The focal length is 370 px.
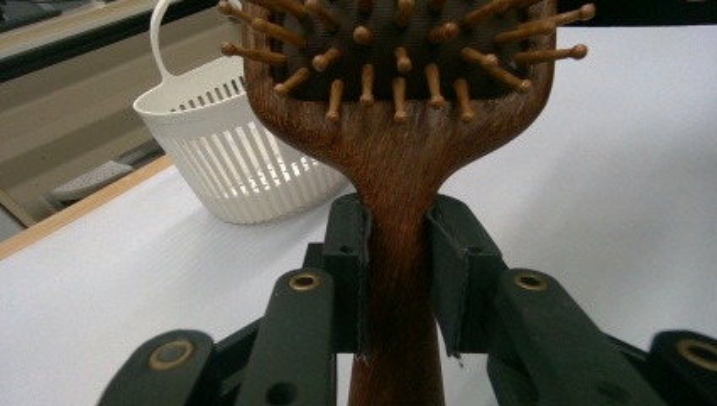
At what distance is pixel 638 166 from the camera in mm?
241

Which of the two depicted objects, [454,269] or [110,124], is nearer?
[454,269]

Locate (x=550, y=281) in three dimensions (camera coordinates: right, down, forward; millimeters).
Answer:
(35, 14, 66)

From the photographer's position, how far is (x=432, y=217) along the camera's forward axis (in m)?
0.085

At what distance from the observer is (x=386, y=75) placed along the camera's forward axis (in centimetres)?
8.1

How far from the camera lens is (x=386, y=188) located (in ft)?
0.278

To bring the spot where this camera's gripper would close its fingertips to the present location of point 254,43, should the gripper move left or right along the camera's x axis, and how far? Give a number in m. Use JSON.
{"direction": "left", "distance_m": 0.034}

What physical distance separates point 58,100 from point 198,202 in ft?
3.720

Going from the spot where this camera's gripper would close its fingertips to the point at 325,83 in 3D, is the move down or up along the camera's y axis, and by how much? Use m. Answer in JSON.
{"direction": "up", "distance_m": 0.034}

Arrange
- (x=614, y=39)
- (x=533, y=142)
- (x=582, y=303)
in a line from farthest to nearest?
(x=614, y=39) > (x=533, y=142) > (x=582, y=303)

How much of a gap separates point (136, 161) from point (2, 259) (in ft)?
5.581

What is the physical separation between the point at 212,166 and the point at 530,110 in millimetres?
215

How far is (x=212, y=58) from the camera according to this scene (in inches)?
54.46

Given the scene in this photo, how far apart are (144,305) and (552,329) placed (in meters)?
0.265

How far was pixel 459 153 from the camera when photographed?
0.277ft

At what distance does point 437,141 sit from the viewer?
0.083 meters

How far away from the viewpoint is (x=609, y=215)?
0.215 m

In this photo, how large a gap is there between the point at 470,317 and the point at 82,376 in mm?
245

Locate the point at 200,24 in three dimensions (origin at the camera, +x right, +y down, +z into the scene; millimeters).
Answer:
(-570, -641, 1308)

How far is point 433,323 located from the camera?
0.087 metres

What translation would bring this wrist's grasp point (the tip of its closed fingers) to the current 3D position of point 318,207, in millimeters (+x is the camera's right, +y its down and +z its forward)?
(-41, -4, 174)

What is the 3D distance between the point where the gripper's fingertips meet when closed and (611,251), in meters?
0.152

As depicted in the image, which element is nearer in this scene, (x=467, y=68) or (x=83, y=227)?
(x=467, y=68)

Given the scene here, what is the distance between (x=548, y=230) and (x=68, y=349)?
0.308 m

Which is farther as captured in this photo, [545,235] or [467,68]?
[545,235]

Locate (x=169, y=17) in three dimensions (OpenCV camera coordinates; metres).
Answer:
(-0.507, -0.497, 0.976)

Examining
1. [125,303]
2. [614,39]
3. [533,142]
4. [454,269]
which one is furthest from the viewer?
[614,39]
